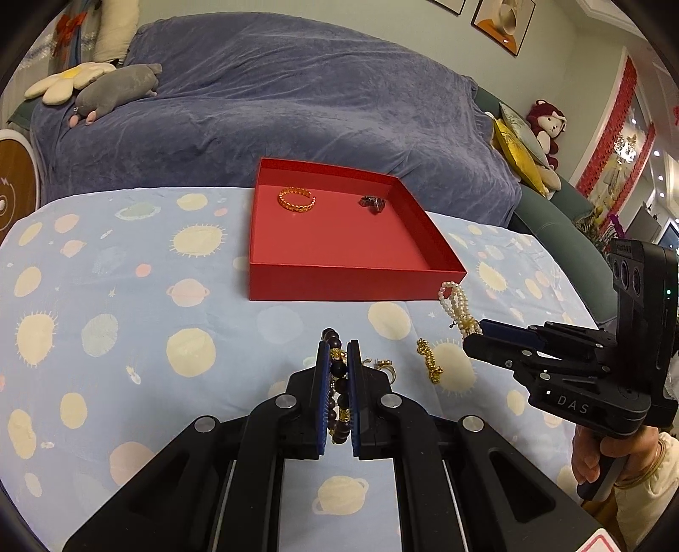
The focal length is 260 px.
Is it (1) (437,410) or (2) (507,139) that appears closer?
(1) (437,410)

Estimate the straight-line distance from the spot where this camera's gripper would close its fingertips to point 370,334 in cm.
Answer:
13.1

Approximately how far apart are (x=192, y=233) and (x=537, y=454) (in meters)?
0.492

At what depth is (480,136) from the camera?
1196mm

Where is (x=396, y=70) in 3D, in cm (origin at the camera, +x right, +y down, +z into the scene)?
(29.0, -112.8, 101.3)

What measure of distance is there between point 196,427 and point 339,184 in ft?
1.383

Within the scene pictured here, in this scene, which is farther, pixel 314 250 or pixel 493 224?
pixel 493 224

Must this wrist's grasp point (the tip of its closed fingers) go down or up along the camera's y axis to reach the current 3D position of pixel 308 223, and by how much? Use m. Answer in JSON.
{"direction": "up", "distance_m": 0.119}

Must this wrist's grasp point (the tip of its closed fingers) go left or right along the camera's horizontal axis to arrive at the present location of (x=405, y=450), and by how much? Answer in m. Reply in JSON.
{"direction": "right", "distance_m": 0.017}

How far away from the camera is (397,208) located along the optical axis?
0.435 m

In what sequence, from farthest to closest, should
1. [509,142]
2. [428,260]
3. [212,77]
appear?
[509,142] > [212,77] > [428,260]

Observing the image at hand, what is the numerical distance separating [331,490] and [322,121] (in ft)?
3.062

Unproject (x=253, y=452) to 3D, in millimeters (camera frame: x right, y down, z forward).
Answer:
(-22, 43, 55)

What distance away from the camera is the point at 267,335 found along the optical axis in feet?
0.739

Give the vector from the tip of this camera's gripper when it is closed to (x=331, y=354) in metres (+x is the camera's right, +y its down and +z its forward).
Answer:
(-0.004, -0.003, -0.011)

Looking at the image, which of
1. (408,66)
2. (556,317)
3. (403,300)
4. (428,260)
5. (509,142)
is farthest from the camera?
(509,142)

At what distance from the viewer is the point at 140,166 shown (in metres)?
0.605

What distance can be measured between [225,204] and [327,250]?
0.164m

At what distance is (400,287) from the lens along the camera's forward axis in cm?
27.9

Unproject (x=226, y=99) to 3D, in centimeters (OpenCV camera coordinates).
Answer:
(-46.2, -75.0, 79.0)

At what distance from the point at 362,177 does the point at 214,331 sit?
342 mm

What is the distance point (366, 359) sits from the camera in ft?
0.766

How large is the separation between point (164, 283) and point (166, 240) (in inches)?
2.76

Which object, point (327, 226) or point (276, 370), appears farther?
point (327, 226)

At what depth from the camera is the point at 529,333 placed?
0.159 m

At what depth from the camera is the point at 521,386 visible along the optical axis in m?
0.257

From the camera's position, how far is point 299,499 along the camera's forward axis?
13.8 centimetres
